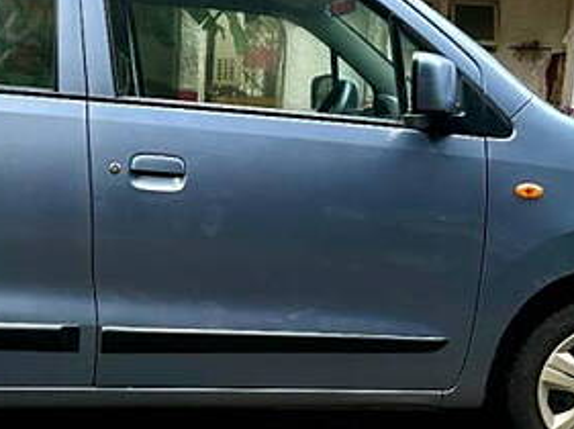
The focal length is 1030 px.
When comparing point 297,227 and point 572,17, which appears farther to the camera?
point 572,17

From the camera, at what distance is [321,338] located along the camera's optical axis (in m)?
3.54

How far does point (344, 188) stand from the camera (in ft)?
11.5

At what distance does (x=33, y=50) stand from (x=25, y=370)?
3.53ft

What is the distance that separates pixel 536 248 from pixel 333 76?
905mm

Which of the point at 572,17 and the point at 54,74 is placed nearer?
the point at 54,74

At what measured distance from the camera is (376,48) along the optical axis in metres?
3.64

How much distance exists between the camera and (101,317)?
342 cm

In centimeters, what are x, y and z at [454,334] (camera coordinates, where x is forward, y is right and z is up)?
(362, 58, -42)

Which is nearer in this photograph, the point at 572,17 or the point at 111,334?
the point at 111,334

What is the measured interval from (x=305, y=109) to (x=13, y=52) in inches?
39.3

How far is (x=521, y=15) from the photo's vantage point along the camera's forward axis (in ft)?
50.1

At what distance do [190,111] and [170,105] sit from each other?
0.23ft

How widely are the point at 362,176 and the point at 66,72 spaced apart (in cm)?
105

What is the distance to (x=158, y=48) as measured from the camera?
11.5ft

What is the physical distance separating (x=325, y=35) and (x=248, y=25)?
0.89 feet

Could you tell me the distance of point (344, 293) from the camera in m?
3.54

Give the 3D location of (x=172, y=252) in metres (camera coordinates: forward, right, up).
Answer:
(3.43, -0.38, -0.13)

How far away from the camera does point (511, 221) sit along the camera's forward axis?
357cm

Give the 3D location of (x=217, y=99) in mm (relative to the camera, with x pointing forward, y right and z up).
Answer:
(3500, -236, 388)

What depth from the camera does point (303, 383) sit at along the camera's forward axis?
11.7ft
